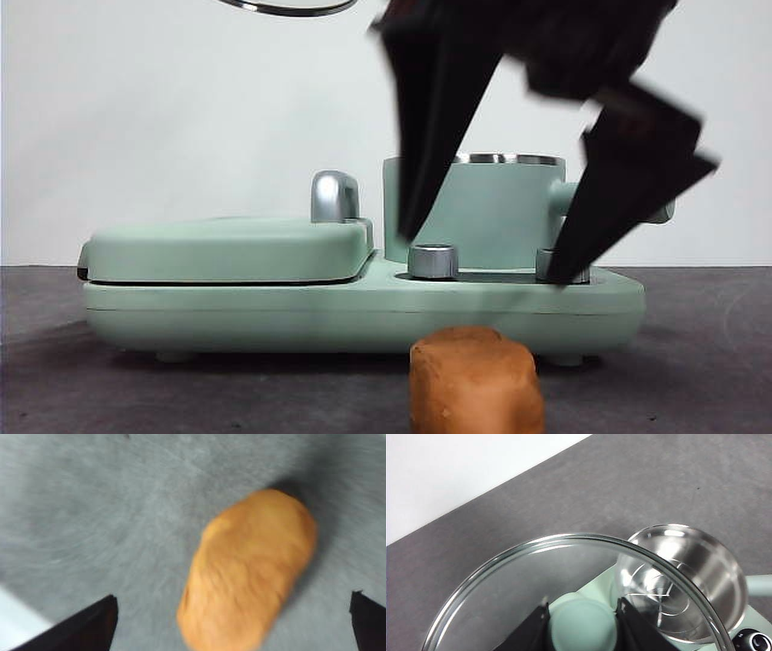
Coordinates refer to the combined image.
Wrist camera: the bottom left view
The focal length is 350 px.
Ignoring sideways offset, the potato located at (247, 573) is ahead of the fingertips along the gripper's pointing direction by 3.2 cm.
